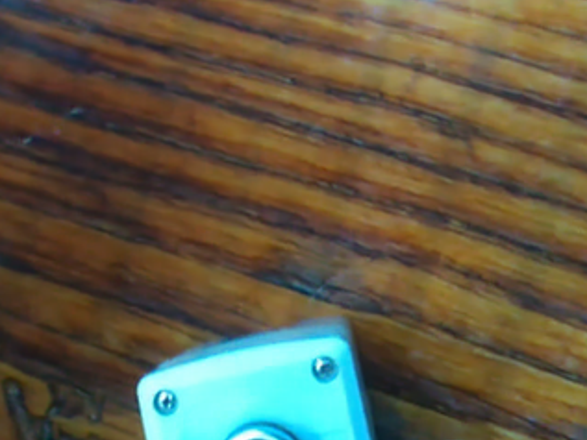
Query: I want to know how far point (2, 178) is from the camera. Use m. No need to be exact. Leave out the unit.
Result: 0.34
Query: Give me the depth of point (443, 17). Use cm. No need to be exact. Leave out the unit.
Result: 33
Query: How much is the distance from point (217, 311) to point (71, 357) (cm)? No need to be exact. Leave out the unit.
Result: 6
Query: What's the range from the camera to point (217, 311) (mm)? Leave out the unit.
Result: 335
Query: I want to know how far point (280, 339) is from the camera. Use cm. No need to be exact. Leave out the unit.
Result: 27
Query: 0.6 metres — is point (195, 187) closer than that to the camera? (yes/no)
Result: yes
